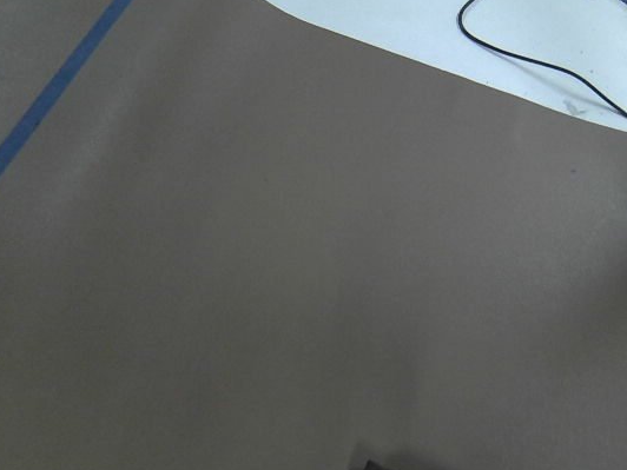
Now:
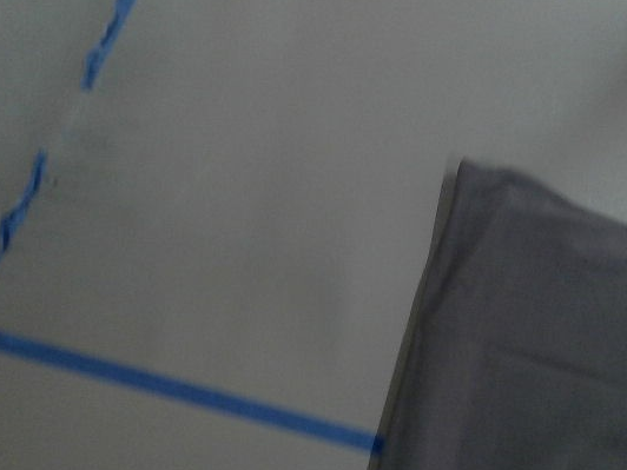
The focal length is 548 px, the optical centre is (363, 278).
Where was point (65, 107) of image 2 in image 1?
out of view
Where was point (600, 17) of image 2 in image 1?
[571, 243]
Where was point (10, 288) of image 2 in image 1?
out of view
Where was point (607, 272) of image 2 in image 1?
out of view
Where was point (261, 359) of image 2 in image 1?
out of view
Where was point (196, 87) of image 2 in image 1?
[17, 355]
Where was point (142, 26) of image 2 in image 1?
out of view
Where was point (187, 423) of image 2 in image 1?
out of view
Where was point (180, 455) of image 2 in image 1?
out of view
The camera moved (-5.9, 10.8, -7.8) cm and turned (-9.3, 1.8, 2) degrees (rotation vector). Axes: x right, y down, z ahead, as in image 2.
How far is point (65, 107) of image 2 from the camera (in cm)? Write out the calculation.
In image 1: out of view, so can't triangulate
Depth by eye ~ 29.1 cm
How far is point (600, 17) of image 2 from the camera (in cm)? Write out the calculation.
In image 1: (571, 243)
Lens distortion: small
Corrected for the turn = (571, 243) rotated by (9.3, -1.8, -2) degrees = (553, 146)
Shift in y = 146 - 17 = 129 px
Pixels from centre = 146 - 278 = -132 px
Depth = (focal length * move down - pixels from centre * move ahead) / shift = (548 * 10.8 - (-132) * (-7.8)) / 129 = (5918.4 - 1029.6) / 129 = 4888.8 / 129 = 37.9 cm
